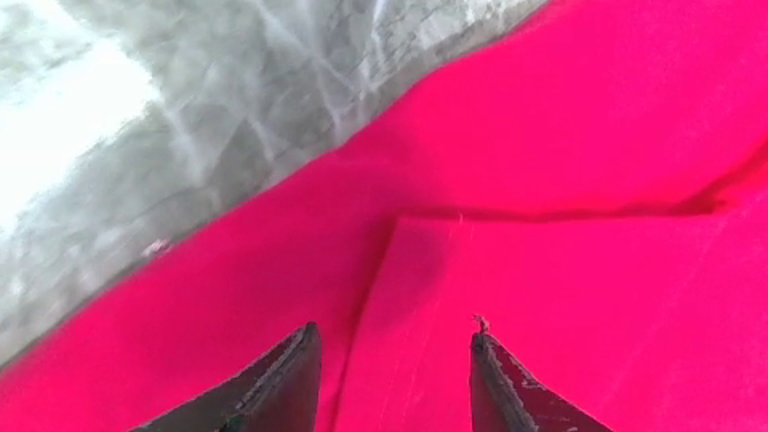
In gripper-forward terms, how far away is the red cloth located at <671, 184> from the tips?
74 millimeters.
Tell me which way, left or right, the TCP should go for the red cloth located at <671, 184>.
Right.
